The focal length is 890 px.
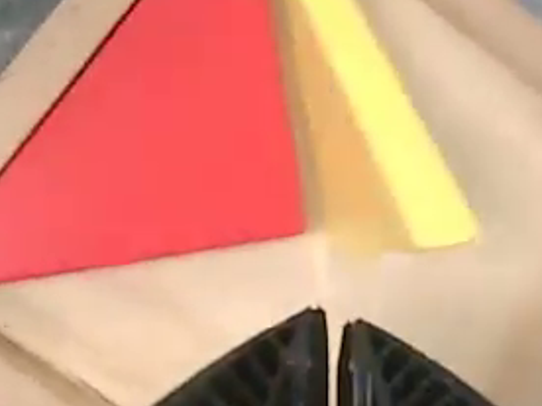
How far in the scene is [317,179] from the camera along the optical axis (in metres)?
0.169

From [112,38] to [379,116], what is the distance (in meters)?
0.050

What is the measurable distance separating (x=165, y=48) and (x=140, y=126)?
0.015m

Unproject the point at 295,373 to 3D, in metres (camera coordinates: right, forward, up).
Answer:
(0.003, 0.111, -0.021)

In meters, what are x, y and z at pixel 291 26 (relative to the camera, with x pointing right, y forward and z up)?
(0.004, 0.168, 0.033)

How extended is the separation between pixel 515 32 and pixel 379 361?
0.276ft

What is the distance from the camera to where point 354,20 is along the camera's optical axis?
0.539 ft

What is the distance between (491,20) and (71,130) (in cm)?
8.1

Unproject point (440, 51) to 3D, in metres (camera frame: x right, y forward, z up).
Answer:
(0.034, 0.175, 0.030)

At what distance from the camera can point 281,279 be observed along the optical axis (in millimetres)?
169

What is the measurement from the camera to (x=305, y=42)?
0.166m

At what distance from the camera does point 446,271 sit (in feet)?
0.568

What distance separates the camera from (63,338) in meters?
0.163

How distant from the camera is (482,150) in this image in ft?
0.575

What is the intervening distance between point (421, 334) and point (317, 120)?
46mm

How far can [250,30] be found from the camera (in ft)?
0.544

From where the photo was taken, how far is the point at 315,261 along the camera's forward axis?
17.0 centimetres

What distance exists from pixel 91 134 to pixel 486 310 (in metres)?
0.082
